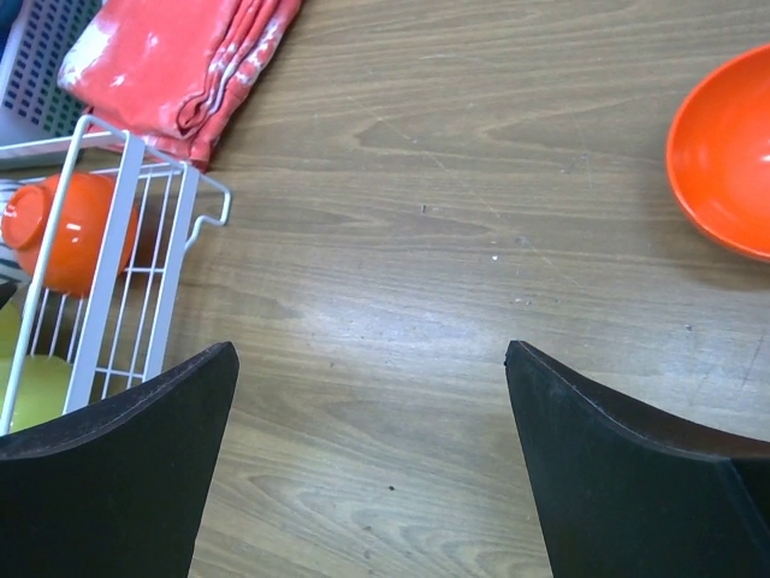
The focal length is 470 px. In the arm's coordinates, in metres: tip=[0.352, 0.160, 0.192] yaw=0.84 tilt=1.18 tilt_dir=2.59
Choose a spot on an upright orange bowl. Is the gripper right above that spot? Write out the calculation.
Upright orange bowl: pixel (728, 151)
Spot straight below the gripper: (484, 387)
Offset right in the image ≈ 0.148 m
Offset up in the image ≈ 0.119 m
Image right, in the arm's axes = (cos(yaw), sin(yaw)) = (cos(0.84), sin(0.84)) = (0.667, 0.745)
Image up, in the arm's axes = (-sin(yaw), cos(yaw)) = (-0.745, 0.667)
Move = offset right × image right + offset up × image up = 0.148 × (0.667, 0.745) + 0.119 × (-0.745, 0.667) = (0.010, 0.190) m
Goal = tip + move = (0.352, 0.160) + (0.010, 0.190) = (0.362, 0.350) m
Length of the move = √(0.010² + 0.190²) = 0.190 m
Lined up (within 0.02 m)? 0.190 ≥ 0.02, so no
